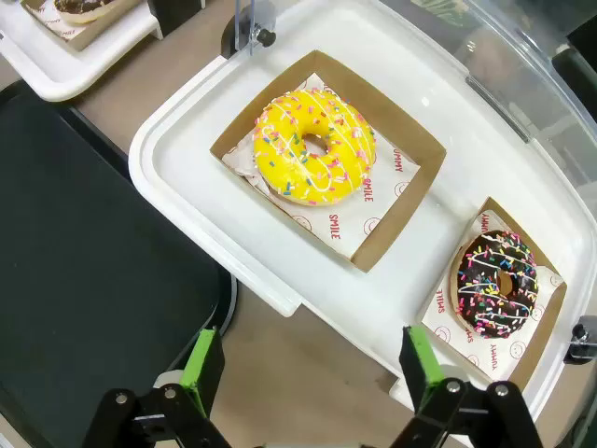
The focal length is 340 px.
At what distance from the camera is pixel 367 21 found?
11.04 inches

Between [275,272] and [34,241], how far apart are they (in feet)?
0.748

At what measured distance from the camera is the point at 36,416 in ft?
0.718

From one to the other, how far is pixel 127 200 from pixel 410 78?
0.888 feet

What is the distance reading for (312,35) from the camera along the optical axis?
0.896 ft

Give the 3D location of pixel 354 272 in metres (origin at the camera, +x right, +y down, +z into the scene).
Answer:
(0.045, 0.027, 0.242)

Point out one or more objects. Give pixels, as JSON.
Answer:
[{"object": "yellow donut", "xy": [314, 148]}]

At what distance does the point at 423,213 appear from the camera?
255 mm

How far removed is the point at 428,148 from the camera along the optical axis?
0.243 m

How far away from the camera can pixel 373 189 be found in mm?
250

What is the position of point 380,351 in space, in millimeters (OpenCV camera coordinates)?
(64, 85, 234)

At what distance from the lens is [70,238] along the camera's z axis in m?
0.252

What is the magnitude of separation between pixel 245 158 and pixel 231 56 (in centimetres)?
8.4

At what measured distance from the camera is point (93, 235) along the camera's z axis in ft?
0.828

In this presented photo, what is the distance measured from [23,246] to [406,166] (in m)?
0.350
